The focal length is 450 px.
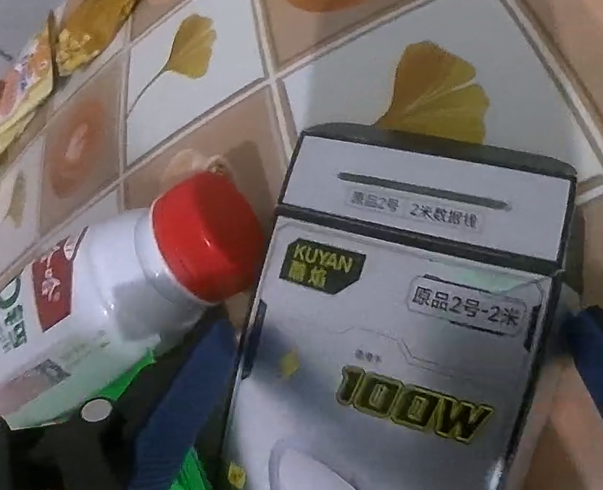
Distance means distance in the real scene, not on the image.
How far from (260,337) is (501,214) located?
7.2cm

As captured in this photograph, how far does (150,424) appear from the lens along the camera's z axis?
0.078 m

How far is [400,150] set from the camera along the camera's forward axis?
0.114m

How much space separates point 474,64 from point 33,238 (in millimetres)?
287

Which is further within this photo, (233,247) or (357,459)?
(233,247)

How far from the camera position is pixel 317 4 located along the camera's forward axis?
0.177 metres

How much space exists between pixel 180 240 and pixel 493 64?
0.115 meters

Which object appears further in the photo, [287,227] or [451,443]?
[287,227]

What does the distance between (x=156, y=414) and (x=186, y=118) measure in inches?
6.12

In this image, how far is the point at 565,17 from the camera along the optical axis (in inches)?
4.72

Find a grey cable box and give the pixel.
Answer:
(404, 370)

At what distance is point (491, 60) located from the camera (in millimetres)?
132

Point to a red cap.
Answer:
(208, 238)

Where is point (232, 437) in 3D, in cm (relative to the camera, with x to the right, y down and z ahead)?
(-2.2, 5.6, 12.1)

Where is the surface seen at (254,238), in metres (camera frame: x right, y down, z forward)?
(-0.015, -0.002, 0.142)

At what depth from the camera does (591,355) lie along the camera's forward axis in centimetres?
8.5

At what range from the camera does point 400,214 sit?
110mm

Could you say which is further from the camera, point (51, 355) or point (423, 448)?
point (51, 355)

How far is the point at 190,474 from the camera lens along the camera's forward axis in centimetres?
11.6
